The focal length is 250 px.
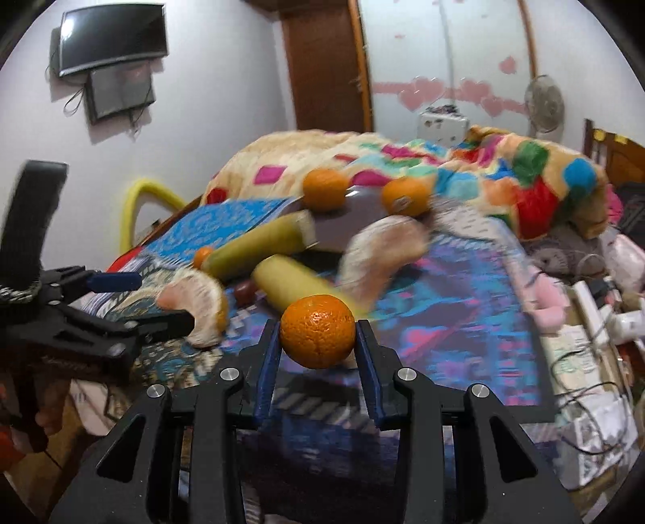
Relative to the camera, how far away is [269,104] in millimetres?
2175

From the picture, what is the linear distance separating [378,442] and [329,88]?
9.605ft

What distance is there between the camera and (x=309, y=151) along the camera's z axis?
803 mm

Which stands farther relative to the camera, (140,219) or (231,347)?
(140,219)

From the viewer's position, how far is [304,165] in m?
0.659

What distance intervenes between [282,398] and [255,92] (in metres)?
2.551

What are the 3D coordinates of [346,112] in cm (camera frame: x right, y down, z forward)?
(34.3, -168.2, 232.5)

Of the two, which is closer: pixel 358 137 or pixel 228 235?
pixel 228 235

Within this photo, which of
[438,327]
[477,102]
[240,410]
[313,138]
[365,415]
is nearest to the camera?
[240,410]

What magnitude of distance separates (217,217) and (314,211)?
17.7 cm

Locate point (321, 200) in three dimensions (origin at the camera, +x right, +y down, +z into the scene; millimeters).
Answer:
(8, -86, 315)

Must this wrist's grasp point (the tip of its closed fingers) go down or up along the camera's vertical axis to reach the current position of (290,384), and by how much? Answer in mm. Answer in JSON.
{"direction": "down", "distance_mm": 34}

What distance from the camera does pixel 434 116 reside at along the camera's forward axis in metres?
1.335

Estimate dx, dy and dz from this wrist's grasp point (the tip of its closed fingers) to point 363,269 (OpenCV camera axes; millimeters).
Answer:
(34, -35, 52)

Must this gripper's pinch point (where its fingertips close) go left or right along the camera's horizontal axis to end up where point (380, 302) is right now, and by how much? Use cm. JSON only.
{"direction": "right", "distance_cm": 5.0}

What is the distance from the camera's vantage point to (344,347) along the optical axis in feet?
0.345

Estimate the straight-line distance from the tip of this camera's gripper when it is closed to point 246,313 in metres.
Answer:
0.089

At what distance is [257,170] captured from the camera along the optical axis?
0.706m

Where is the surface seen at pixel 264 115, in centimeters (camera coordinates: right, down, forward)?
(-51.0, -152.3, 214.1)

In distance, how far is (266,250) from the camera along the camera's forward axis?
0.213 metres

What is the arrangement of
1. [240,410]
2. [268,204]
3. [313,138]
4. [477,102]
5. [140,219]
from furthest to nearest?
[477,102] → [140,219] → [313,138] → [268,204] → [240,410]

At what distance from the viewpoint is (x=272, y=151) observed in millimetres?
763

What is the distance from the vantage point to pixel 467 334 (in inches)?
5.96

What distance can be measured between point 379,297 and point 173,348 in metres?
0.172

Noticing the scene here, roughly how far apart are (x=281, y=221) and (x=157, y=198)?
1.369 metres

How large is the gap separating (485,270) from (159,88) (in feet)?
5.679

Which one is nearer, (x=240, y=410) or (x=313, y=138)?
(x=240, y=410)
